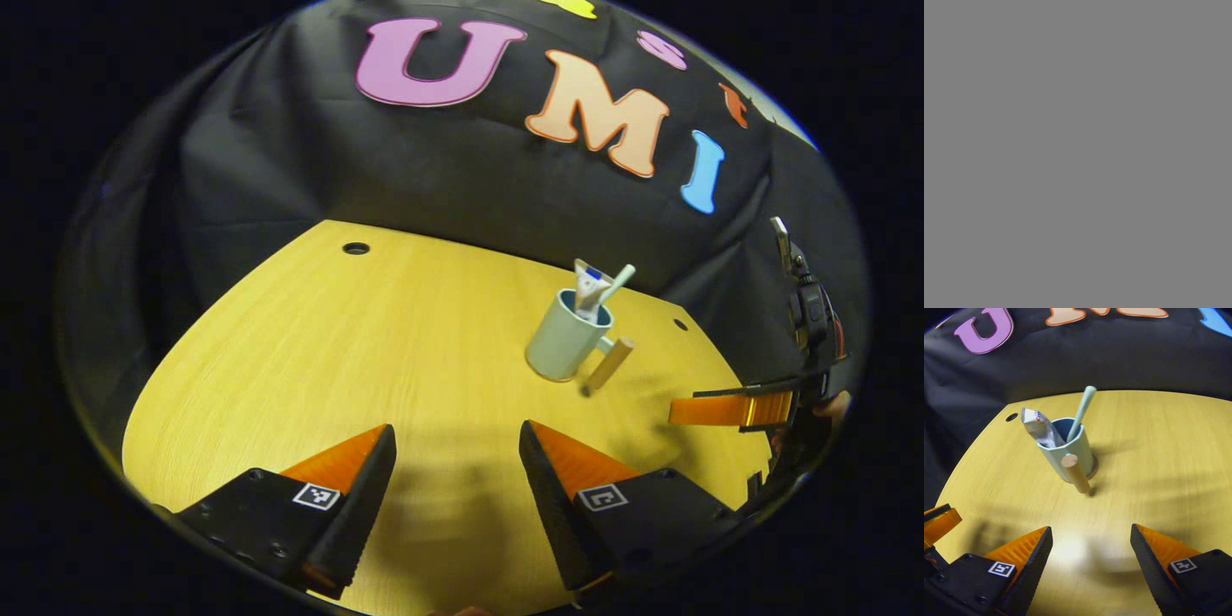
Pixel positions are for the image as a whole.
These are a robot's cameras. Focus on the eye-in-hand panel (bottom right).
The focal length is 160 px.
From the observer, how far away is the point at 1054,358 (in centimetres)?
41.2

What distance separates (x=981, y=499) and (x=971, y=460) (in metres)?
0.209

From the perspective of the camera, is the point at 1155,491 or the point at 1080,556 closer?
the point at 1080,556

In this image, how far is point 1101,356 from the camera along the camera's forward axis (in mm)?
378

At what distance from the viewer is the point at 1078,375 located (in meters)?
0.456

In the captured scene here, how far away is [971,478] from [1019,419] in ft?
0.940

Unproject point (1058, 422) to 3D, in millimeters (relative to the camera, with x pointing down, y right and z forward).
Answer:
(-75, -33, 252)

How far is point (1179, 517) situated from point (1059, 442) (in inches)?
8.96

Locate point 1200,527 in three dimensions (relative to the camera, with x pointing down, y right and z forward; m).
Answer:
(0.114, 0.186, 0.163)

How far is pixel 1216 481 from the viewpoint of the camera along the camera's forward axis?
19.4cm

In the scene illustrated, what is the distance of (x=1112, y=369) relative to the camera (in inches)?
16.13

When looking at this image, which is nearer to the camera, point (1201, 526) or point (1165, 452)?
point (1201, 526)

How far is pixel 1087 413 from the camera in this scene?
427mm

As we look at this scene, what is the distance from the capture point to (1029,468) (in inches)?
13.78

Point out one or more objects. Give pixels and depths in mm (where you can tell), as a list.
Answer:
- coaster (1094,469): 290 mm
- toothpaste (1039,427): 199 mm
- cup (1069,449): 220 mm
- tabletop (1191,480): 216 mm
- toothbrush (1081,413)

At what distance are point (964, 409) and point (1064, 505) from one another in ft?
2.448

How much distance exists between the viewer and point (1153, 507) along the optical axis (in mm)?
214

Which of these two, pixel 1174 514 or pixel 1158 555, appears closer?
pixel 1158 555
